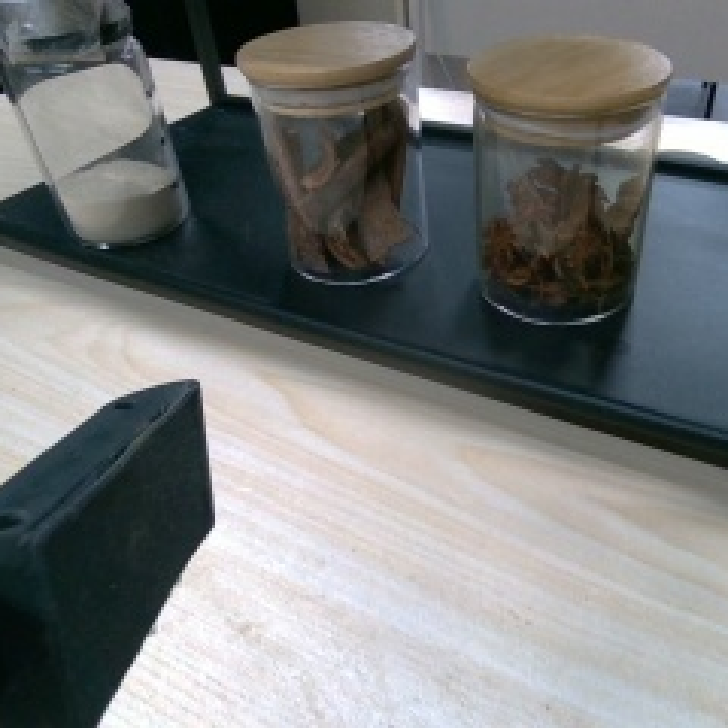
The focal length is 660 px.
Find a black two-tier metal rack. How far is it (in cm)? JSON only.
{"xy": [690, 374], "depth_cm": 22.7}
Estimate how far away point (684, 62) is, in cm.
146.2
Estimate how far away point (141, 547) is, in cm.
6.8
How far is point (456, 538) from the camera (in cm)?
19.3
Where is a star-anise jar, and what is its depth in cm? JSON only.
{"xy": [568, 89], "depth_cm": 20.3}
